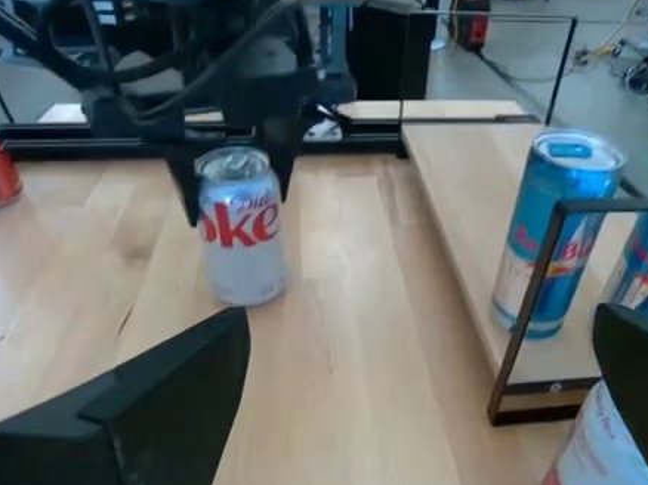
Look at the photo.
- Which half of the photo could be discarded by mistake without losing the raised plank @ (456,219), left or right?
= left
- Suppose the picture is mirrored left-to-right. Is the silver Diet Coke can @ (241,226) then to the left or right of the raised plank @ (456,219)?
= right
